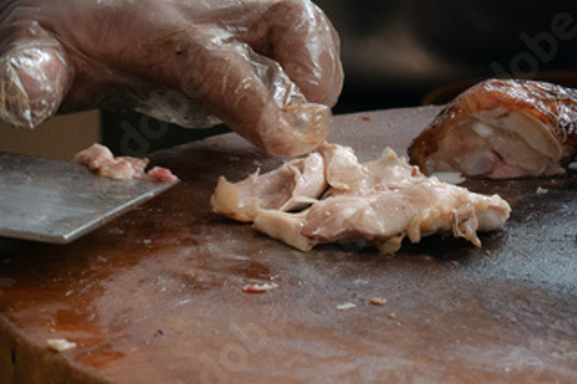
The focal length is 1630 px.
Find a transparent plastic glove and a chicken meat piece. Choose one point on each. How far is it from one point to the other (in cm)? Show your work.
Transparent plastic glove: pixel (134, 22), depth: about 77.0 cm
Chicken meat piece: pixel (363, 206), depth: about 71.3 cm
Offset across the image: about 13.2 cm
Depth offset = 77.0 - 71.3 = 5.7 cm
Distance = sqrt(offset across the image^2 + depth offset^2) = sqrt(13.2^2 + 5.7^2) = 14.4 cm
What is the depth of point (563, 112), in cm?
79.0
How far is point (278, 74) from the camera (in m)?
0.761
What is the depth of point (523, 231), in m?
0.727
